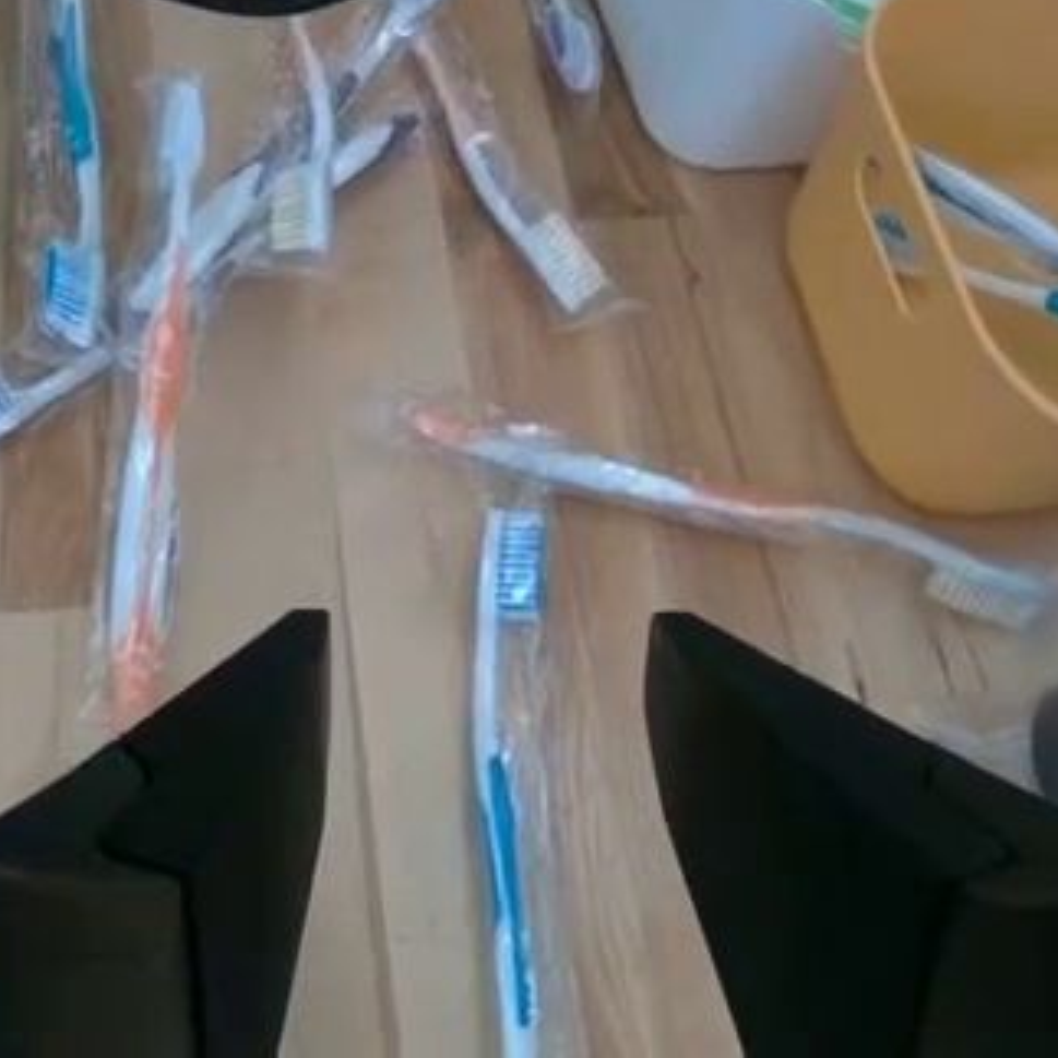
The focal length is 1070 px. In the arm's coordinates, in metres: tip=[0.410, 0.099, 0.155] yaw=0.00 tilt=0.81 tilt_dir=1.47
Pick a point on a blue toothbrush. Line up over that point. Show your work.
Blue toothbrush: pixel (496, 712)
Spot straight below the gripper: (364, 844)
Error right in the picture ≈ 0.034 m
Error up in the picture ≈ 0.033 m
Picture right, in the arm's axes = (cos(yaw), sin(yaw)) = (cos(0.00), sin(0.00)) = (1.000, 0.000)
Picture up, in the arm's axes = (-sin(yaw), cos(yaw)) = (0.000, 1.000)
Move = error right × picture right + error up × picture up = 0.034 × (1.000, 0.000) + 0.033 × (0.000, 1.000) = (0.034, 0.033) m
Goal = tip + move = (0.410, 0.099) + (0.034, 0.033) = (0.444, 0.132) m
Length of the move = √(0.034² + 0.033²) = 0.047 m
Lined up before moving (within 0.02 m)? 0.047 ≥ 0.02, so no
